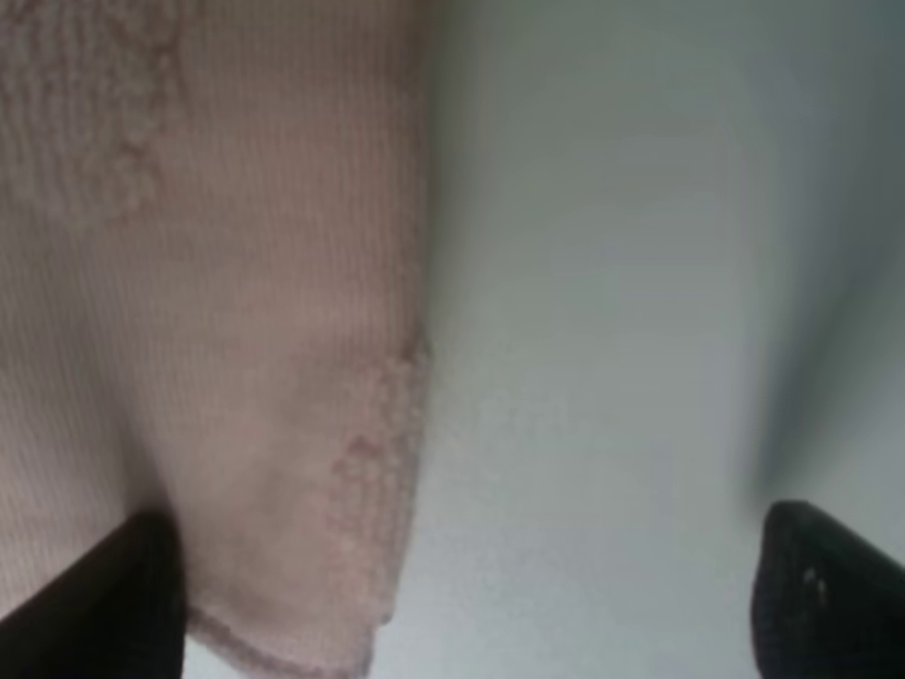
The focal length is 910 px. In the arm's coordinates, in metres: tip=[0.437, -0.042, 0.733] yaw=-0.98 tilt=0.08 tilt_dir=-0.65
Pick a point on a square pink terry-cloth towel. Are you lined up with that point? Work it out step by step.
Square pink terry-cloth towel: at (184, 145)
Where the gripper would land: (456, 546)
Offset right in the image ≈ -0.028 m
Offset up in the image ≈ 0.056 m
Image right, in the arm's axes = (cos(yaw), sin(yaw)) = (cos(-0.98), sin(-0.98)) = (0.557, -0.830)
Image up, in the arm's axes = (-sin(yaw), cos(yaw)) = (0.830, 0.557)
Move = offset right × image right + offset up × image up = -0.028 × (0.557, -0.830) + 0.056 × (0.830, 0.557) = (0.031, 0.054) m
Goal = tip + move = (0.437, -0.042) + (0.031, 0.054) = (0.468, 0.012) m
Length of the move = √(0.031² + 0.054²) = 0.062 m
Lined up (within 0.02 m)? 0.062 ≥ 0.02, so no
